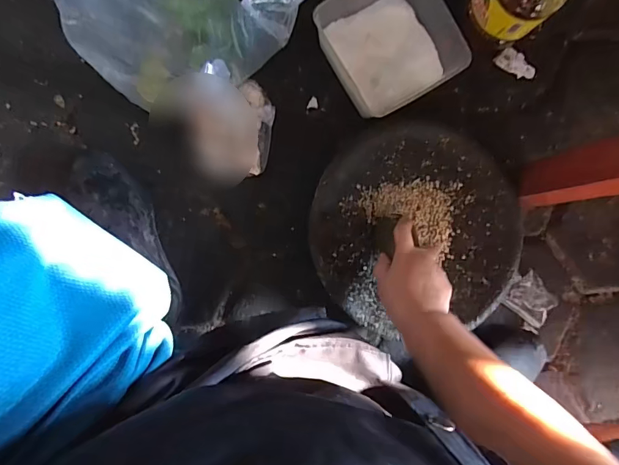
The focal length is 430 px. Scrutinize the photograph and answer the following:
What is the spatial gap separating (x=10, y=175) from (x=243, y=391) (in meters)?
0.52

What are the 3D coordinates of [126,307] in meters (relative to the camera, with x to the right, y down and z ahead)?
(-0.133, 0.055, 0.310)

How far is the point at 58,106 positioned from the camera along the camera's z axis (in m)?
0.59

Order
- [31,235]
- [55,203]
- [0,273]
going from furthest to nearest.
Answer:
[55,203], [31,235], [0,273]

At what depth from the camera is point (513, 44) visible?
0.66 metres

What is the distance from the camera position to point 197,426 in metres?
0.22

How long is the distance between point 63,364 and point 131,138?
41.1 centimetres

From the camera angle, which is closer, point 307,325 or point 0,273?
point 0,273

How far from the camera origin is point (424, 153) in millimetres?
605

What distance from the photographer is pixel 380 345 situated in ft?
2.11

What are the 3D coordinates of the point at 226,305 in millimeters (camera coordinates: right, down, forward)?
(-119, 105, 613)

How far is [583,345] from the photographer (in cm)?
68.2

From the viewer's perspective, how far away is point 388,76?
64.3cm

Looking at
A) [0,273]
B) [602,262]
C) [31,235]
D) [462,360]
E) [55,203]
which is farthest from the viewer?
[602,262]

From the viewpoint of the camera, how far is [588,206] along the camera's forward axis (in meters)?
0.67

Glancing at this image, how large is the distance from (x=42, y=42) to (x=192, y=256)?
1.135 feet

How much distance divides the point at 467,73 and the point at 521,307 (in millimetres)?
368

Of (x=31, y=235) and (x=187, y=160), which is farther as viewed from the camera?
(x=187, y=160)

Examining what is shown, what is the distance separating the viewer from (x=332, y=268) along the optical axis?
0.57m

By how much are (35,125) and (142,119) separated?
0.14m

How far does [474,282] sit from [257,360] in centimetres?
37.5

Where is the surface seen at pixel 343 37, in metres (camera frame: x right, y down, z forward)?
(0.048, -0.278, 0.626)

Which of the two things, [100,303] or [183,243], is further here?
[183,243]
